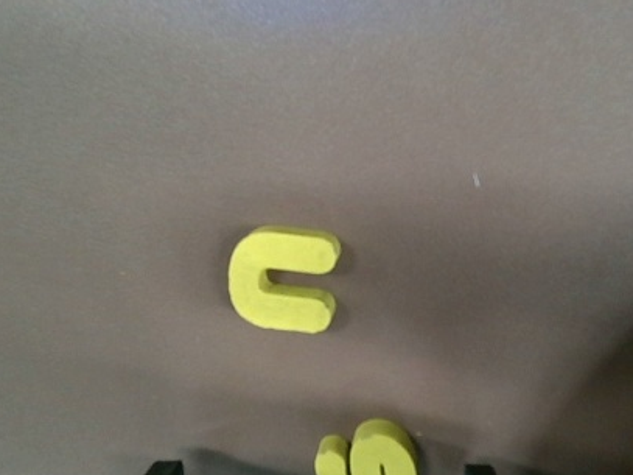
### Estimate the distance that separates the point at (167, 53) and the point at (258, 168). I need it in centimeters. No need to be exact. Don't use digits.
Three centimetres.

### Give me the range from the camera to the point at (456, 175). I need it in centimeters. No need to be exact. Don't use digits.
Thirteen centimetres.

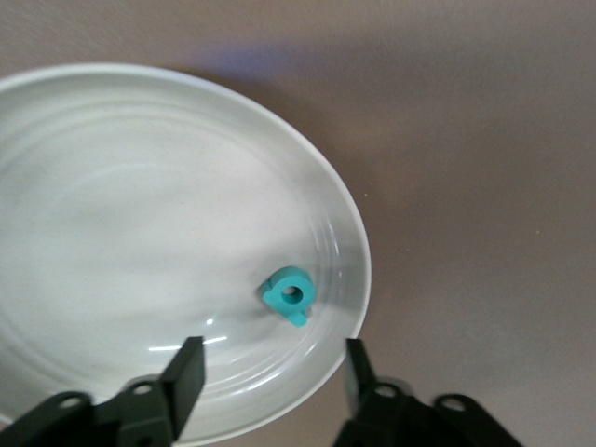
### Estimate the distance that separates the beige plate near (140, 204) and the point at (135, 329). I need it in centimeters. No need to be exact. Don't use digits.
Seven centimetres.

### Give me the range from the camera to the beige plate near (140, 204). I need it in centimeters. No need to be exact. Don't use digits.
Sixteen centimetres.

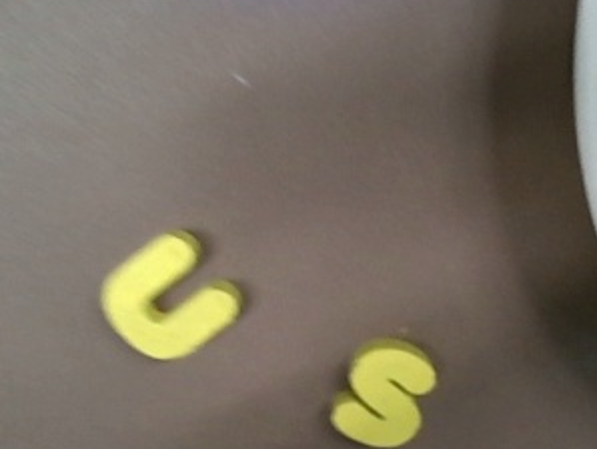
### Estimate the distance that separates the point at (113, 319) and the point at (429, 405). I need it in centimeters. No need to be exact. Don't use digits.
Seven centimetres.

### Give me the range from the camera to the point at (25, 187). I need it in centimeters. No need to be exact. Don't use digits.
Seventeen centimetres.

